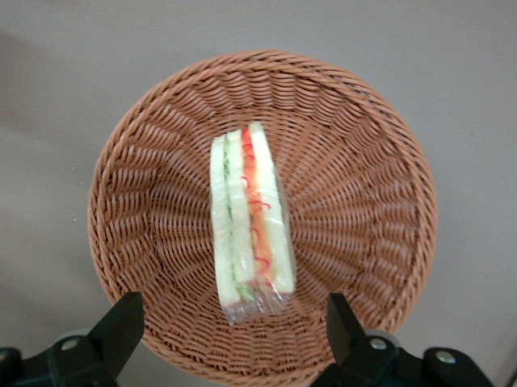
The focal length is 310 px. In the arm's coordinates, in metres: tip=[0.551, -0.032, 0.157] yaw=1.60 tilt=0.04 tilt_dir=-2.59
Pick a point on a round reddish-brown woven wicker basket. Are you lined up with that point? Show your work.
Round reddish-brown woven wicker basket: at (363, 210)
Where the gripper would land: (241, 277)
Error right in the image ~ 0.109 m
Error up in the image ~ 0.021 m
Image right, in the arm's axes = (cos(yaw), sin(yaw)) = (cos(1.60), sin(1.60)) = (-0.029, 1.000)
Image up, in the arm's axes = (-sin(yaw), cos(yaw)) = (-1.000, -0.029)
Move = error right * image right + error up * image up = 0.109 * (-0.029, 1.000) + 0.021 * (-1.000, -0.029) = (-0.024, 0.108) m
Target = tip + move = (0.551, -0.032) + (-0.024, 0.108) = (0.527, 0.076) m
Distance to move = sqrt((-0.024)**2 + 0.108**2) = 0.111 m
Lined up (within 0.02 m)? 0.111 >= 0.02, so no
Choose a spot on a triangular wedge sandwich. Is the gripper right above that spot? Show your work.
Triangular wedge sandwich: at (251, 222)
Where the gripper would land: (241, 277)
Error right in the image ~ 0.006 m
Error up in the image ~ 0.030 m
Image right, in the arm's axes = (cos(yaw), sin(yaw)) = (cos(1.60), sin(1.60)) = (-0.029, 1.000)
Image up, in the arm's axes = (-sin(yaw), cos(yaw)) = (-1.000, -0.029)
Move = error right * image right + error up * image up = 0.006 * (-0.029, 1.000) + 0.030 * (-1.000, -0.029) = (-0.030, 0.005) m
Target = tip + move = (0.551, -0.032) + (-0.030, 0.005) = (0.521, -0.027) m
Distance to move = sqrt((-0.030)**2 + 0.005**2) = 0.030 m
Lined up (within 0.02 m)? 0.030 >= 0.02, so no
